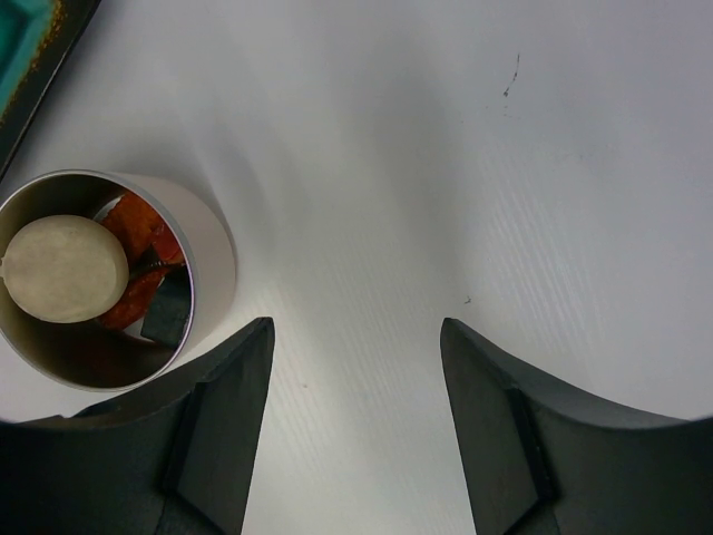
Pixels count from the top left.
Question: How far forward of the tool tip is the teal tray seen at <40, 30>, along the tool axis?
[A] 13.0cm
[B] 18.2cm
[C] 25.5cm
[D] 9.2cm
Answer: B

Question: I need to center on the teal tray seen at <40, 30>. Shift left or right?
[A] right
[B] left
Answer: B

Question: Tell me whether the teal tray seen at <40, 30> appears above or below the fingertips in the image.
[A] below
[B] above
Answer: B

